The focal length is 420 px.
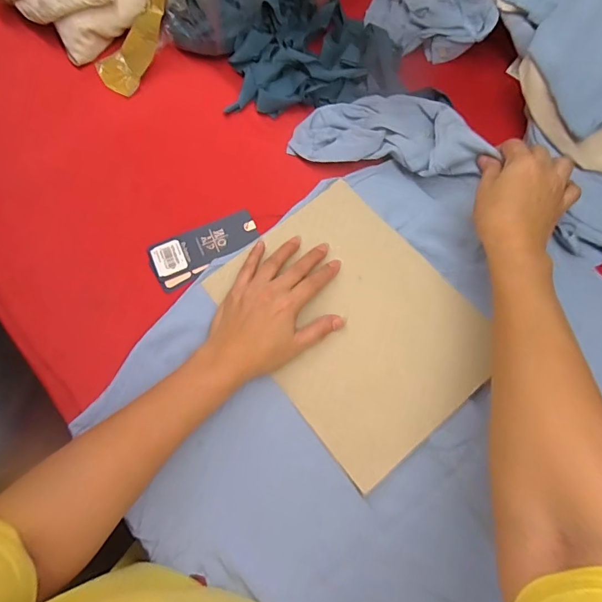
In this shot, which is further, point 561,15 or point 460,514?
point 561,15

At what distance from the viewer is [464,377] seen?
41.1 centimetres

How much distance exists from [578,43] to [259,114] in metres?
0.348

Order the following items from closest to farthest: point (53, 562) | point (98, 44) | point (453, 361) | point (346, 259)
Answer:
point (53, 562), point (453, 361), point (346, 259), point (98, 44)

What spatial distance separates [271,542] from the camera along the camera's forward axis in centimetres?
38.7

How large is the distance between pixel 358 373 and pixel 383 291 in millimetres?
88

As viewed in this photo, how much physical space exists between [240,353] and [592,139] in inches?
17.02

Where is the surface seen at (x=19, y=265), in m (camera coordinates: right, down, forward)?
(-0.308, -0.040, 0.441)

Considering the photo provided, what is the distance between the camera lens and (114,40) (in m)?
0.515

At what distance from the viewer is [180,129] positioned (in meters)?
0.497

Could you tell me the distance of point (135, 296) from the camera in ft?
1.602

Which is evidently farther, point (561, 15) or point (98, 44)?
point (98, 44)

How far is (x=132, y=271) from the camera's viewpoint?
0.483 meters

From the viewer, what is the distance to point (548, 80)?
0.449 metres

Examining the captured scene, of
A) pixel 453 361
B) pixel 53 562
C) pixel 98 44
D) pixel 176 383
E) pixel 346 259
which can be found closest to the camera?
pixel 53 562

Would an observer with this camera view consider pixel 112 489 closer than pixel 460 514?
Yes

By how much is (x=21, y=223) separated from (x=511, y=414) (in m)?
0.506

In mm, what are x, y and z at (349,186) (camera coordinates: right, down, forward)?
(55, -134, 482)

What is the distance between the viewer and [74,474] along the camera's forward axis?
31.0 cm

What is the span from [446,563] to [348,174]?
38.5cm

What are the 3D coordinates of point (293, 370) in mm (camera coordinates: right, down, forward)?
(-9, 66, 428)

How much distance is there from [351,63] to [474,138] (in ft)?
0.587

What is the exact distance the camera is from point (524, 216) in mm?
367
